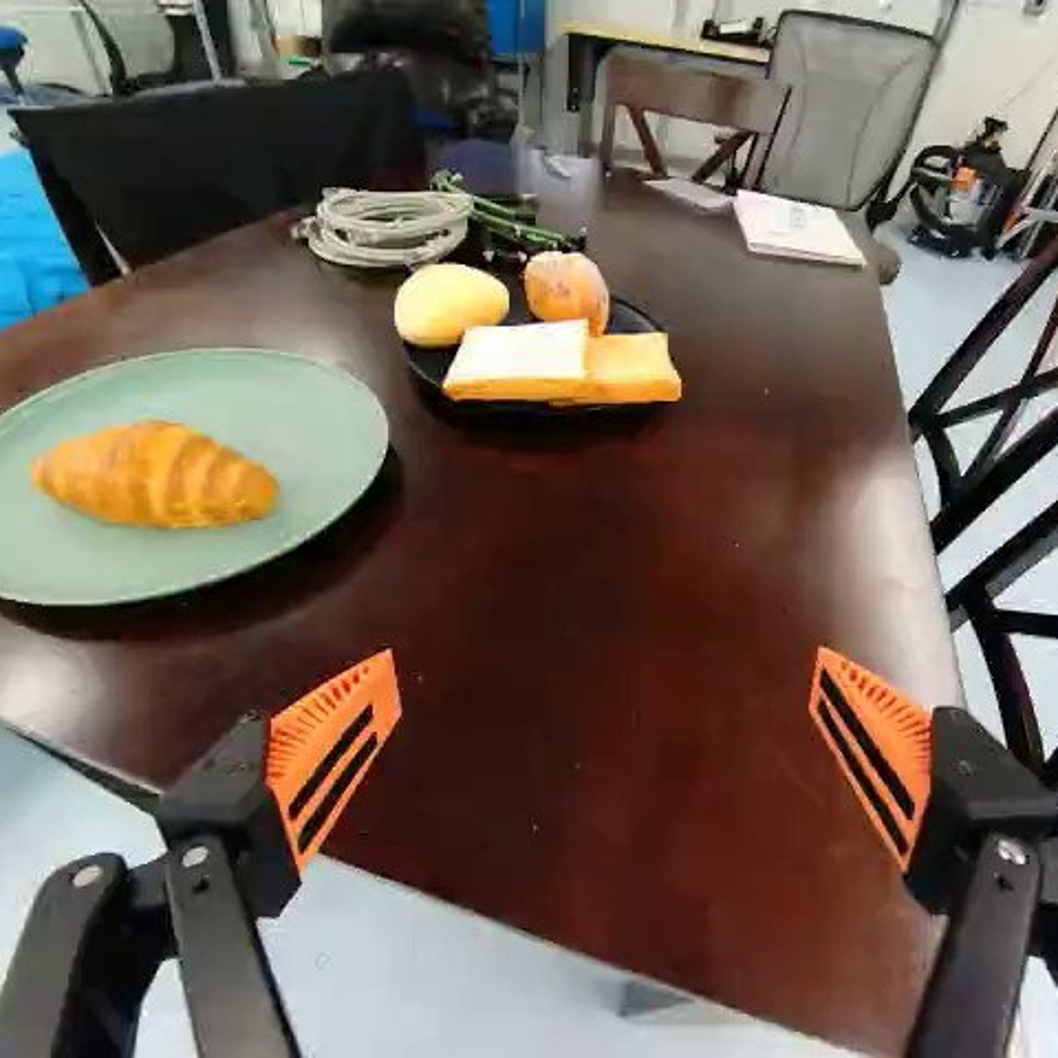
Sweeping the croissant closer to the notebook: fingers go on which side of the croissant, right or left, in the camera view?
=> Left
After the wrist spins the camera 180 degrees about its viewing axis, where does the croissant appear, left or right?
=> Right
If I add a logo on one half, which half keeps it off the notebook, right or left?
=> Left
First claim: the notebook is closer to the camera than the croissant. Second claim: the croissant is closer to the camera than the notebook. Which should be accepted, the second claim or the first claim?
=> The second claim
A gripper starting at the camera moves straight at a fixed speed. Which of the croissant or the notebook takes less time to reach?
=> The croissant
